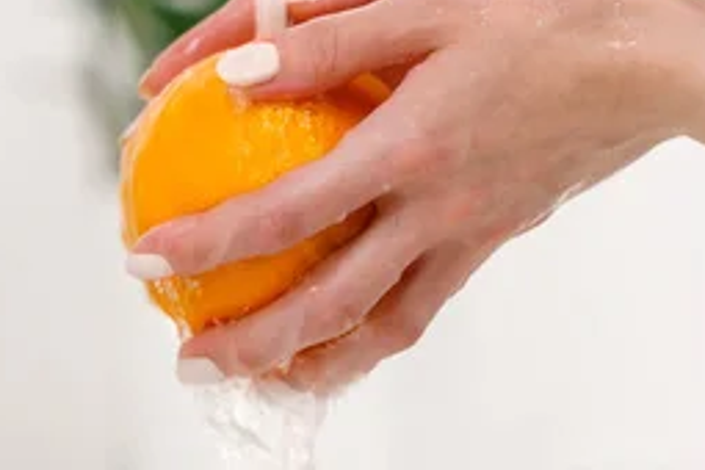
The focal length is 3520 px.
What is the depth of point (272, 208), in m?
0.966
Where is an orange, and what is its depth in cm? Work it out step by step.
Pixel: (225, 167)
Edge pixels: (161, 308), (275, 100)
Apparent size = √((275 − 161)² + (308 − 100)²) = 237 px
True size ≈ 6.7 cm
Depth = focal length × true size / apparent size = 3520 × 6.7 / 237 = 99.5 cm
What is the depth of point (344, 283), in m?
0.991
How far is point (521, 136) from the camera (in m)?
1.016
